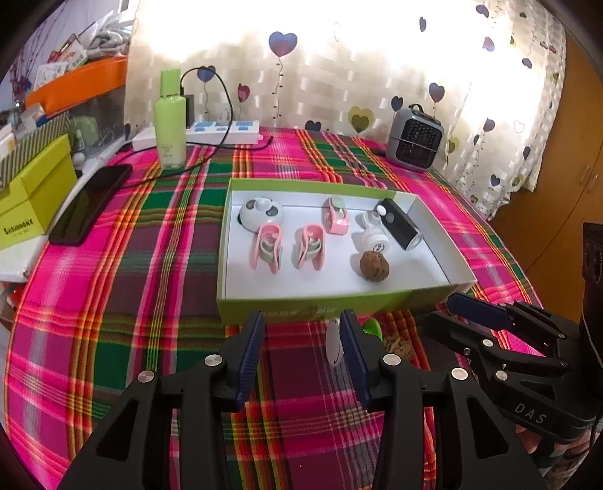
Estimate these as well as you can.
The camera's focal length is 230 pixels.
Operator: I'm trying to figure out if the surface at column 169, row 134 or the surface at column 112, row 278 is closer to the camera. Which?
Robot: surface at column 112, row 278
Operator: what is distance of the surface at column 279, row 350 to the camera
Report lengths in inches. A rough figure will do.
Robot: 6
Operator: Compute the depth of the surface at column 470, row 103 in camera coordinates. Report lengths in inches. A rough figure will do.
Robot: 17
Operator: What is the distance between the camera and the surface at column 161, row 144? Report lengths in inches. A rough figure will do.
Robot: 10
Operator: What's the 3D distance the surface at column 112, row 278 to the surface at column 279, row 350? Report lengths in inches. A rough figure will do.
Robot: 6
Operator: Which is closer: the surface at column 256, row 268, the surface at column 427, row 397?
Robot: surface at column 427, row 397
